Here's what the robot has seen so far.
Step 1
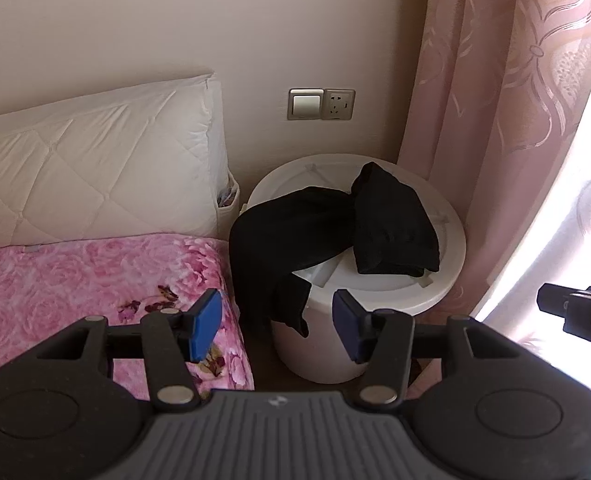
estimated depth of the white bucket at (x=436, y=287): 0.617 m
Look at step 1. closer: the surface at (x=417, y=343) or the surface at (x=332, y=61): The surface at (x=417, y=343)
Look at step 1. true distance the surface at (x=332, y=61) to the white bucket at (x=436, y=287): 0.577 m
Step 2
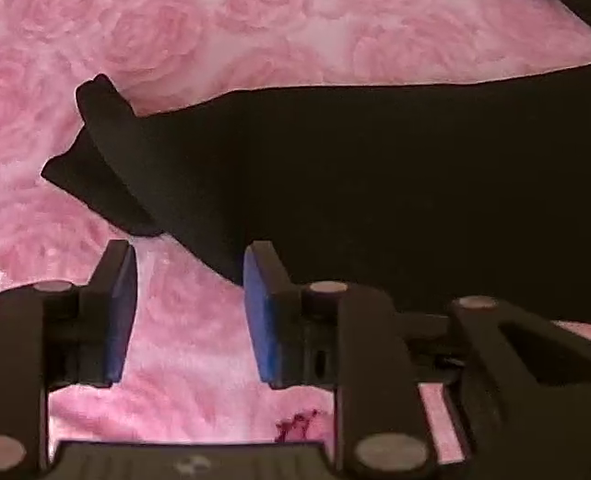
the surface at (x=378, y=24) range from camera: 0.603 m
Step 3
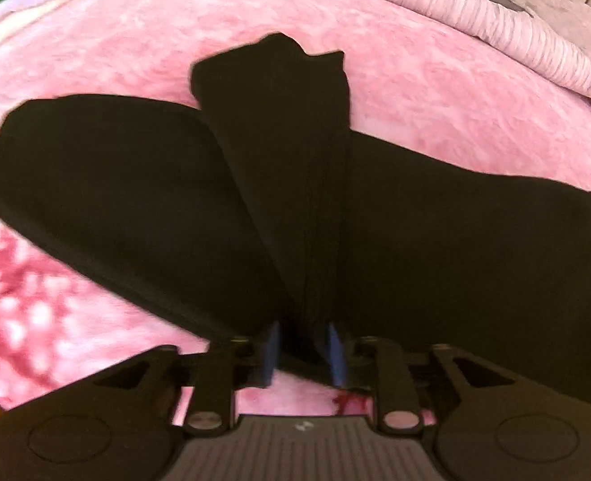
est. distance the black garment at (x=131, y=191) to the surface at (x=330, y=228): 0.132 m
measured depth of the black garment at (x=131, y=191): 0.202 m
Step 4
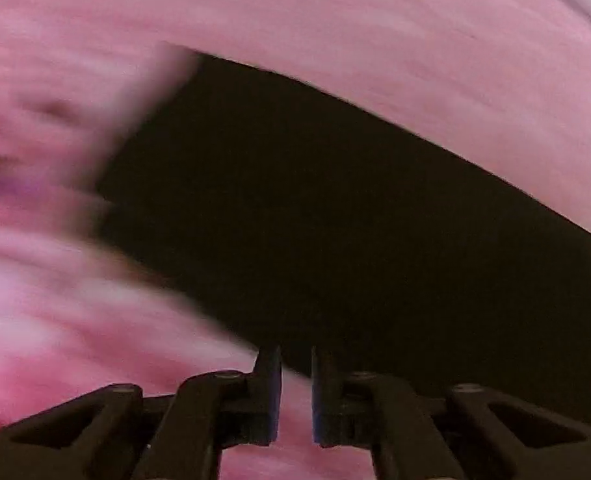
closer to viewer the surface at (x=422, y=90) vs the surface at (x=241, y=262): The surface at (x=241, y=262)
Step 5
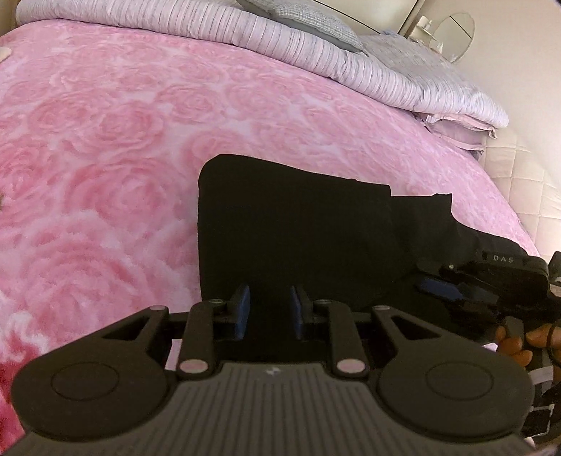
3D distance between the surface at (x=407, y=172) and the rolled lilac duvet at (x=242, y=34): 0.535 m
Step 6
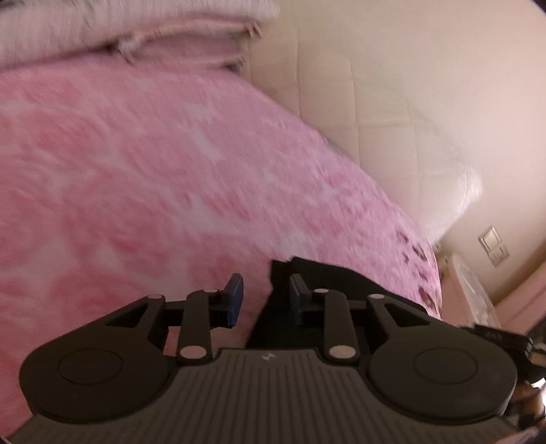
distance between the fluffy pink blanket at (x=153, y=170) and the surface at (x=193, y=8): 0.452 m
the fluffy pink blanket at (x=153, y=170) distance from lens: 0.264 m
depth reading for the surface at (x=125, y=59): 0.424 m
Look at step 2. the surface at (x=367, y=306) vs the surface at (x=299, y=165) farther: The surface at (x=299, y=165)
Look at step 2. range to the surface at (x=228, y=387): 0.449 m
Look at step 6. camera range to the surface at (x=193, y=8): 0.413 m
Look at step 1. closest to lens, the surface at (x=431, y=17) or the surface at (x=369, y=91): The surface at (x=431, y=17)
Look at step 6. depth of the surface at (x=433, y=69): 0.643 m
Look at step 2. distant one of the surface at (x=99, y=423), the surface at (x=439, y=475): The surface at (x=99, y=423)
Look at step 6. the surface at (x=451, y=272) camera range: 0.596 m
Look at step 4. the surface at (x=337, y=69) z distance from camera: 0.339 m
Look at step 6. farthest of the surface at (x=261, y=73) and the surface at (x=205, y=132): The surface at (x=261, y=73)
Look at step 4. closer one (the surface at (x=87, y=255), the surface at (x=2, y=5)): The surface at (x=87, y=255)
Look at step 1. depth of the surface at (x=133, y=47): 0.647 m
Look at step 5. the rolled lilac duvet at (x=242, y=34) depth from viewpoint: 0.566 m
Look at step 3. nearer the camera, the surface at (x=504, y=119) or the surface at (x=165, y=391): The surface at (x=165, y=391)
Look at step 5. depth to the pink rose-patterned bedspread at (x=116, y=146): 0.239 m
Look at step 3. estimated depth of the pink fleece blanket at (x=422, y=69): 0.417 m
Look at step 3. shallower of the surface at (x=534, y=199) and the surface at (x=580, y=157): The surface at (x=534, y=199)
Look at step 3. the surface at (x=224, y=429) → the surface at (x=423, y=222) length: 0.182 m
